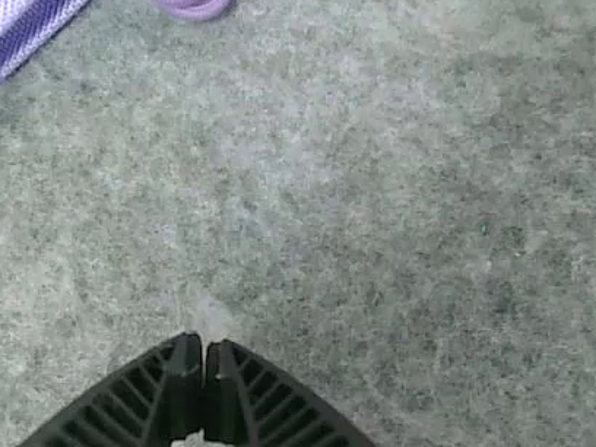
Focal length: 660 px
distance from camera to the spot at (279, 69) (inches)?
7.0 inches
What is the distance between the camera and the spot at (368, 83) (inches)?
7.0 inches
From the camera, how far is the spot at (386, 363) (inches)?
6.3 inches
